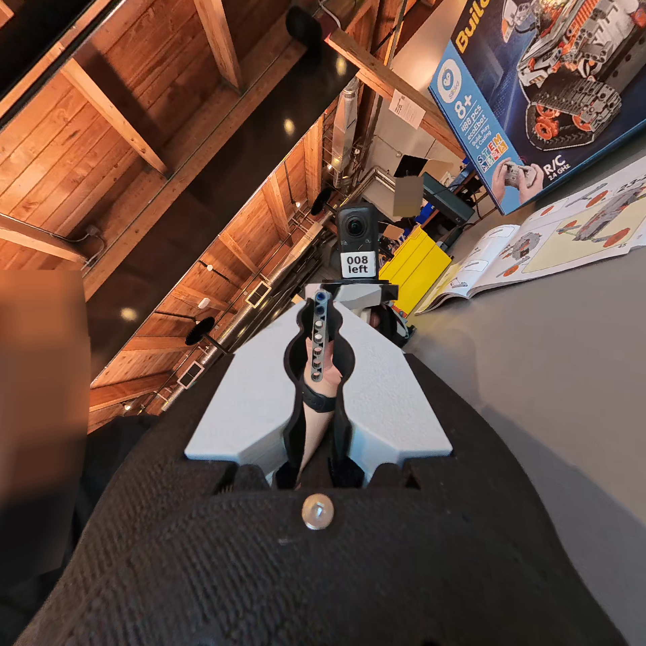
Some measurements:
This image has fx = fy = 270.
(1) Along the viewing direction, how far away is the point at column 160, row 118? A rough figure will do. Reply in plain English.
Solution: Roughly 2.8 m.
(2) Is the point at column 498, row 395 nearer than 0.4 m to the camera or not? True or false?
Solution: true
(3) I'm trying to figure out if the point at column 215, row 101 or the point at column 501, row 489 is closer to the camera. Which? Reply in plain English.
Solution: That would be the point at column 501, row 489.
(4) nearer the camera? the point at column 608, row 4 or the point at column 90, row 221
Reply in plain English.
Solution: I'd say the point at column 608, row 4.
